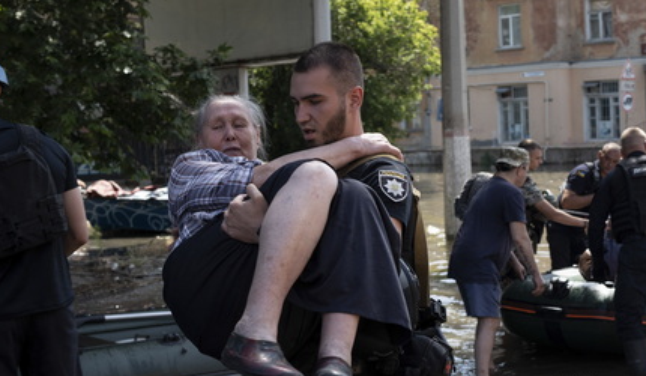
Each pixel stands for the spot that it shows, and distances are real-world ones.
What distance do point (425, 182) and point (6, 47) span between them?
23.7 meters

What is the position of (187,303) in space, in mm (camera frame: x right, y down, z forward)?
(-379, 321, 3012)

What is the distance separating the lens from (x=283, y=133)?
94.1ft

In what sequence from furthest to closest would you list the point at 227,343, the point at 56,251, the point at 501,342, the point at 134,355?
the point at 501,342
the point at 134,355
the point at 56,251
the point at 227,343

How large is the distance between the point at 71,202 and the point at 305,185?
1.79m

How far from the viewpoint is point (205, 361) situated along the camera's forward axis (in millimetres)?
7197

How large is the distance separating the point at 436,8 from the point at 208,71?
36.4 metres

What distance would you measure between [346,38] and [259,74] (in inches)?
123

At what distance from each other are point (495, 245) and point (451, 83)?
30.9 feet

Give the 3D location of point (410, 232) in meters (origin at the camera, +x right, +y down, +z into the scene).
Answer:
(0.26, 0.13, 3.21)

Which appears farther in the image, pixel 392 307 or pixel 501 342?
pixel 501 342

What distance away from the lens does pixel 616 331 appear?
26.3 ft

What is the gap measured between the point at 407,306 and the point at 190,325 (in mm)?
614

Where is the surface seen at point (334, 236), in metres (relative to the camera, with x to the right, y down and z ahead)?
(0.03, 0.13, 2.79)

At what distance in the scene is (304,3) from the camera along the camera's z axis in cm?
1405

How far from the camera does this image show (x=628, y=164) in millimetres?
7647

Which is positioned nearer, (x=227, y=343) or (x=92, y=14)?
(x=227, y=343)

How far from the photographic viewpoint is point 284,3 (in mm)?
14270

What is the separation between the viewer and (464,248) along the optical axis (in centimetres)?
797

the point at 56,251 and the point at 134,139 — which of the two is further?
the point at 134,139

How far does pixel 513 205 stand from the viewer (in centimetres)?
783

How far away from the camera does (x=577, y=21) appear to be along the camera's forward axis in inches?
1716

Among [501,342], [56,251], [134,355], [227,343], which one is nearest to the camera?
[227,343]
